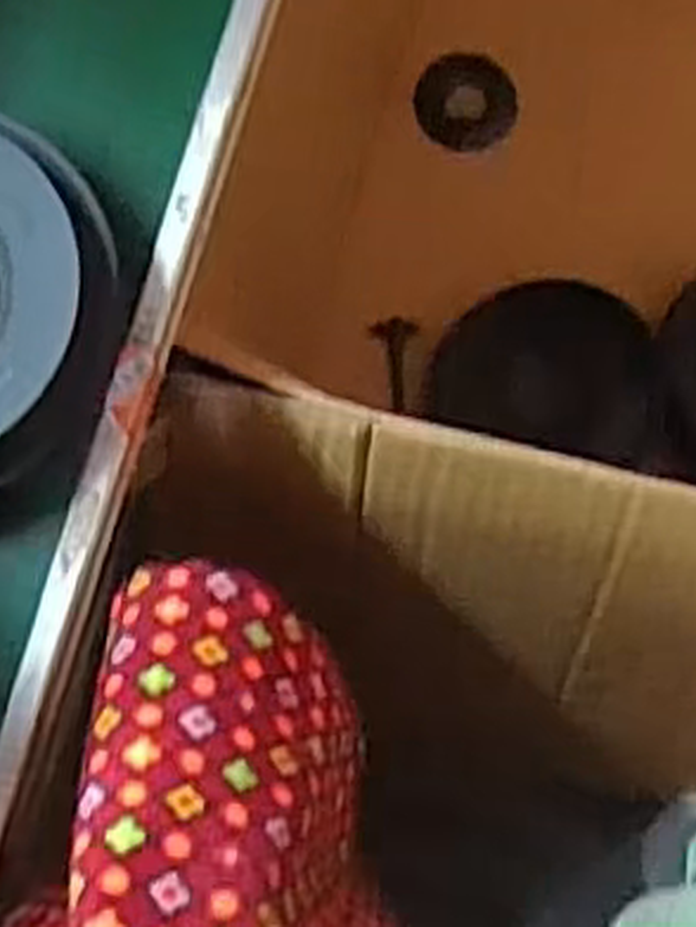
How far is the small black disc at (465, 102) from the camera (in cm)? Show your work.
Edges: (411, 102), (519, 102)
True size ≈ 6.6 cm
Apparent size = 519 - 411 = 108 px
Focal length ≈ 1370 px
Depth = focal length × true size / apparent size = 1370 × 6.6 / 108 = 83.7 cm
